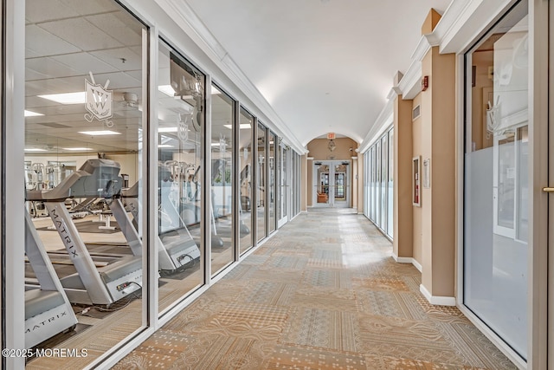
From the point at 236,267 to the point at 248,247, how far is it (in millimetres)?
1203

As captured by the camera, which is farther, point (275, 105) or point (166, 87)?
point (275, 105)

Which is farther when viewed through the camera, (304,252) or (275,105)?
(275,105)

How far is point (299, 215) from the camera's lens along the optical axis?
12.7 meters

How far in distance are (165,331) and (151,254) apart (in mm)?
687

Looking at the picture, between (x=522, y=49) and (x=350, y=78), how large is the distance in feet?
13.0

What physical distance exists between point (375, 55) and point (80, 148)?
13.9ft

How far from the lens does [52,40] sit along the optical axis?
2.79 metres

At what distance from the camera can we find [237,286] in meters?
3.78

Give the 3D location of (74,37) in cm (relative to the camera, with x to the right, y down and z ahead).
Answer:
(-205, -149, 304)

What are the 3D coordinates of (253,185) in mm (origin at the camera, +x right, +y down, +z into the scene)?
(-473, 0, 5965)

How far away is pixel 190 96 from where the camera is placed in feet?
12.2

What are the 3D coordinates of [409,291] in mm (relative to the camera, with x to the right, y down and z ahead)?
(1586, 1279, 3605)

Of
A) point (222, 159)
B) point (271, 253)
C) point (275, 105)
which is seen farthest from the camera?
point (275, 105)

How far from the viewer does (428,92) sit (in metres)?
3.32

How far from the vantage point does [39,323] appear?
2.22 m

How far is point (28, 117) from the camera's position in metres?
1.86

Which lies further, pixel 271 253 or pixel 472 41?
pixel 271 253

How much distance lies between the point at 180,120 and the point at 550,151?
355cm

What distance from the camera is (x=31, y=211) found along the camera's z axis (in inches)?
86.2

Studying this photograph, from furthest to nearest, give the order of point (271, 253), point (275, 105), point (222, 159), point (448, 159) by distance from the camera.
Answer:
point (275, 105)
point (271, 253)
point (222, 159)
point (448, 159)

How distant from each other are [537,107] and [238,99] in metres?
3.88

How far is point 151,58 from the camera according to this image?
2578mm
